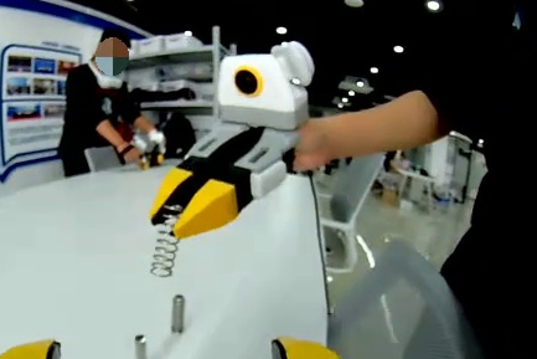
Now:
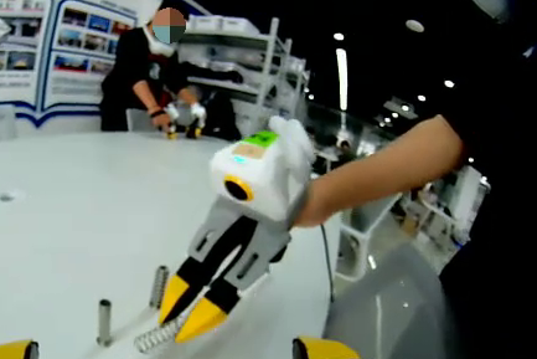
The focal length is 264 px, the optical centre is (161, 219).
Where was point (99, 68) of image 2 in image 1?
[52, 112]
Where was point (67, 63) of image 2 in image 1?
[20, 112]
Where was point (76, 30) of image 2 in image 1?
[23, 77]
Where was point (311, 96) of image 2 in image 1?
hidden
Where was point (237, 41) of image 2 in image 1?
[183, 57]
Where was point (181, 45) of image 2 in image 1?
[129, 72]
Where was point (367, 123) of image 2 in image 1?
[326, 108]
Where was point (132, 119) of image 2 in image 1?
[92, 159]
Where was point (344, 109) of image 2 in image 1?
hidden
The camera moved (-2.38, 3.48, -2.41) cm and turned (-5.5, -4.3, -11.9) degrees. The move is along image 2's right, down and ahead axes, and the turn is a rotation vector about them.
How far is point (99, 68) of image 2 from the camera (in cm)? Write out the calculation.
In image 1: (52, 112)
Lens distortion: too large to triangulate
Depth ≈ 225.6 cm
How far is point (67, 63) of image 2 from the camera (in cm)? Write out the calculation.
In image 1: (20, 112)
Lens distortion: too large to triangulate
Depth ≈ 198.5 cm
